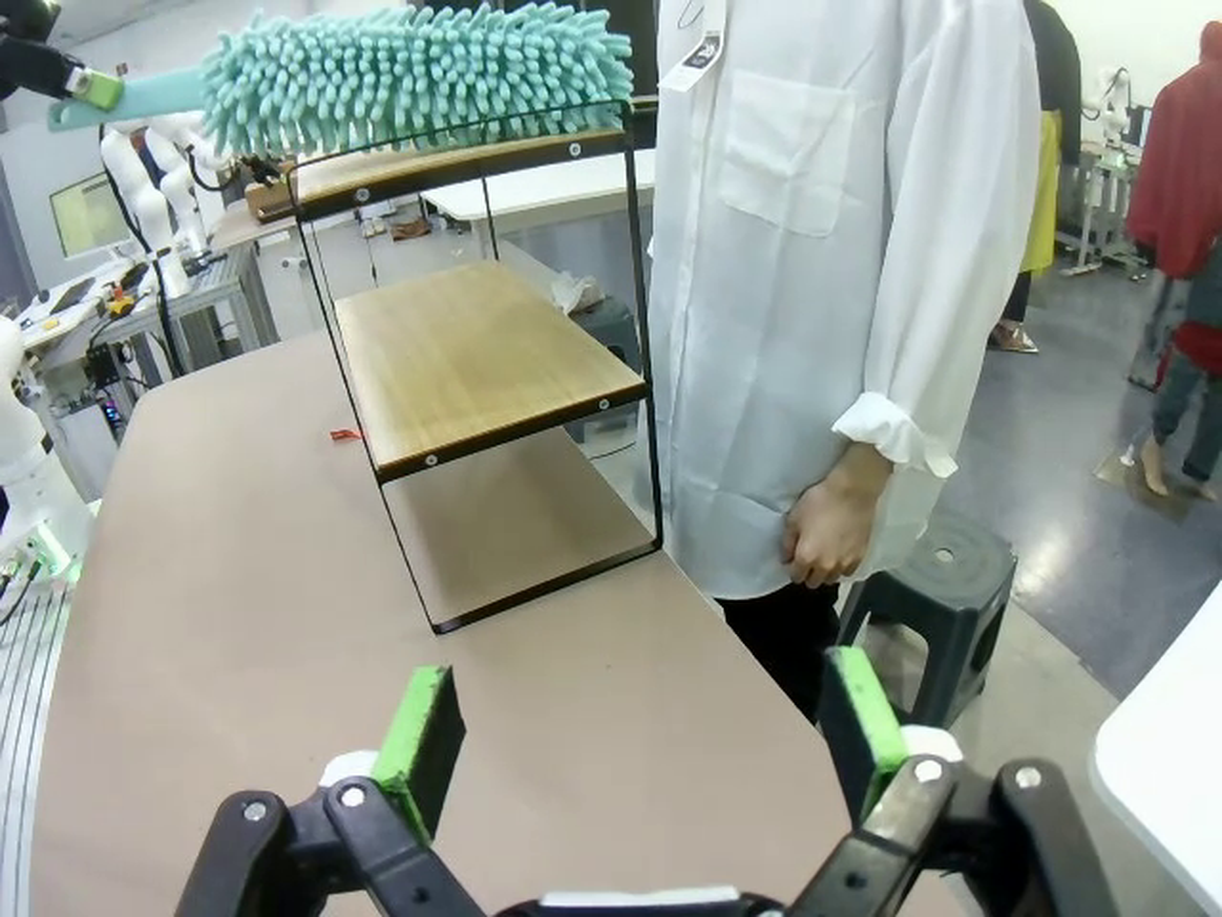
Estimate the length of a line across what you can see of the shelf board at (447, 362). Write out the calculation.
True size ≈ 19.9 cm
Endpoints: (353, 394), (573, 322)
Size in pixels = √((573 - 353)² + (394 - 322)²) = 231 px
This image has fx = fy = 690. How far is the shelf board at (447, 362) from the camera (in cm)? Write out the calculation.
Depth = focal length · true size / size in pixels = 690 · 19.9 / 231 = 59.4 cm
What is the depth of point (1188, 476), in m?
1.720
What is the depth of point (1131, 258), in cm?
316.2
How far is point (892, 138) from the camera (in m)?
0.478
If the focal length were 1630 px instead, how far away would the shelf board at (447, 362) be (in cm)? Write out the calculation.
Depth = focal length · true size / size in pixels = 1630 · 19.9 / 231 = 140.4 cm
